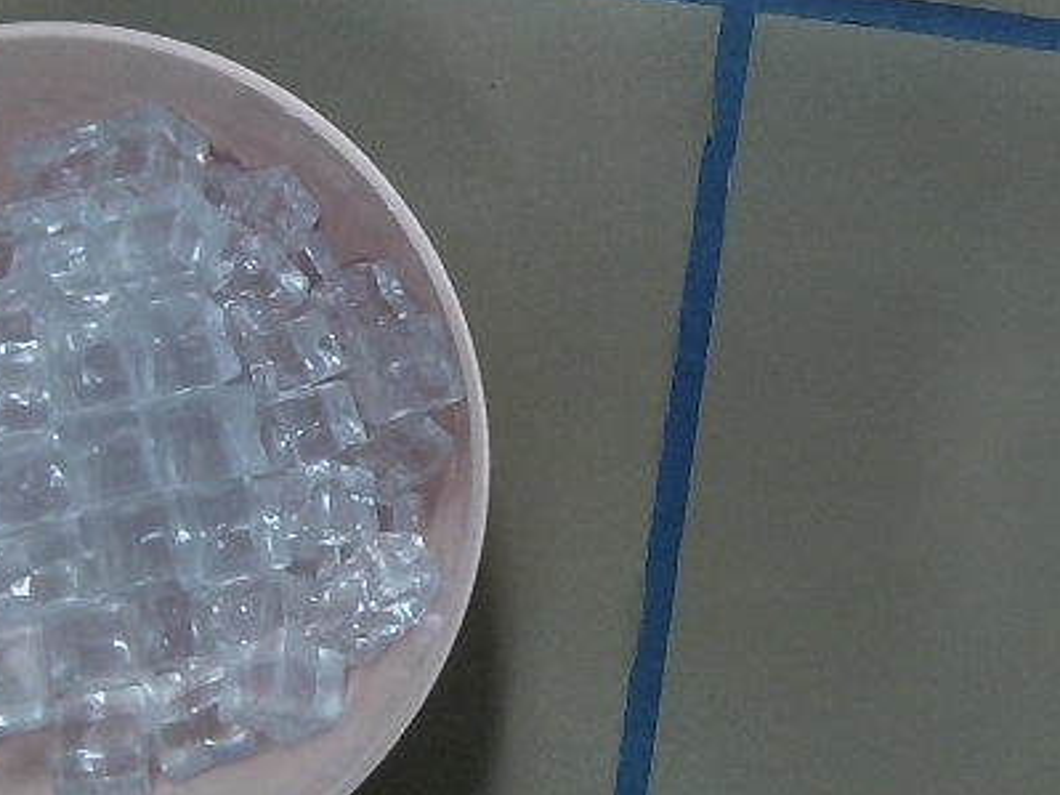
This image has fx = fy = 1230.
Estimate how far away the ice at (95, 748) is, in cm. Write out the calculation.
True span ~ 2.3 cm
Edges: (54, 748), (147, 748)
Span in the image = 147 - 54 = 93 px
Distance from the camera = focal length * true span / span in the image = 1230 * 2.3 / 93 = 30.4 cm
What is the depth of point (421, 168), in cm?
37.4
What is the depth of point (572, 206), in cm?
37.4
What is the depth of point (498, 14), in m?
0.38
